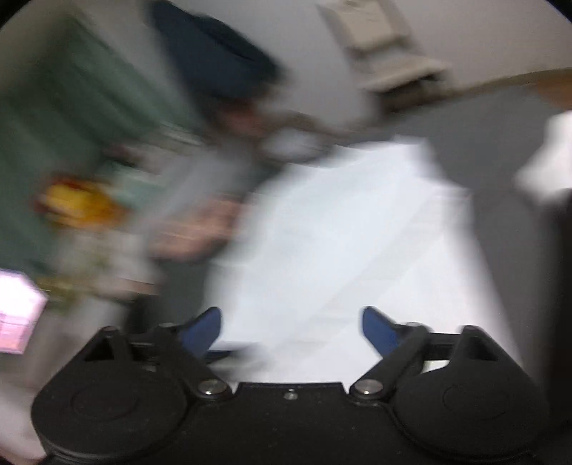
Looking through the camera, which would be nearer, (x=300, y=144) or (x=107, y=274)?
(x=107, y=274)

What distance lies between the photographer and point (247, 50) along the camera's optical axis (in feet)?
3.94

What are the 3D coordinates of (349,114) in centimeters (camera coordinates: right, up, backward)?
(39.5, 89.2, -159.5)

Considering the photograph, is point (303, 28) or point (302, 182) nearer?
point (302, 182)

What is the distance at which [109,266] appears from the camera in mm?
847

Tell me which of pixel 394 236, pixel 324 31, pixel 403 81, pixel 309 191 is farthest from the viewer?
pixel 324 31

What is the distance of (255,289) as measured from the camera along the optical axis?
1.468 ft

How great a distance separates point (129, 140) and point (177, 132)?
430mm

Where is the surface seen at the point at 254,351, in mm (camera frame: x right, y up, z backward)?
(-52, -148, -359)

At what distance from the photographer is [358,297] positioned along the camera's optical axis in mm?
317

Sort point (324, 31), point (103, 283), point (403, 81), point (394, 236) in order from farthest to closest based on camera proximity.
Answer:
point (324, 31) → point (403, 81) → point (103, 283) → point (394, 236)

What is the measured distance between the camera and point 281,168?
0.71m

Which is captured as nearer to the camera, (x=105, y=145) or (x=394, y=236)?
(x=394, y=236)

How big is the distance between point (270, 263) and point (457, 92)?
5.645ft

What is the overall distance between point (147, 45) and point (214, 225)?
1437 millimetres

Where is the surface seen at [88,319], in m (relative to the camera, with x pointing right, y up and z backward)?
(-0.726, -0.259, -0.724)

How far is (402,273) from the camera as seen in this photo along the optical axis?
0.30m

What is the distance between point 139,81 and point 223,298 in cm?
141.7

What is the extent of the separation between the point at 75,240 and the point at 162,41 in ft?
3.70

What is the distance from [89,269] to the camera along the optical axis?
31.15 inches

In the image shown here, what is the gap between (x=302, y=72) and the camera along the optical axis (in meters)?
1.42

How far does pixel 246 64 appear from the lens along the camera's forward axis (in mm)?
1240

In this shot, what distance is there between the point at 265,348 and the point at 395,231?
0.24 meters
